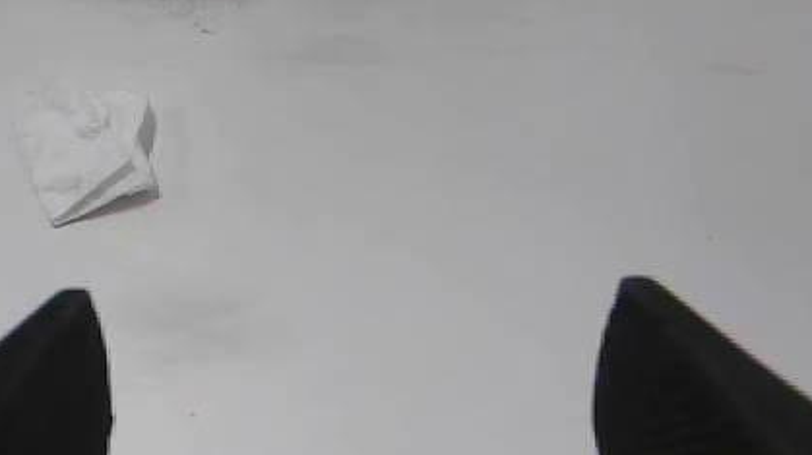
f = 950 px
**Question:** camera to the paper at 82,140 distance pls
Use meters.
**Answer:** 0.401 m

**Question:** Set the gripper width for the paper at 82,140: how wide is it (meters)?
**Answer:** 0.054 m

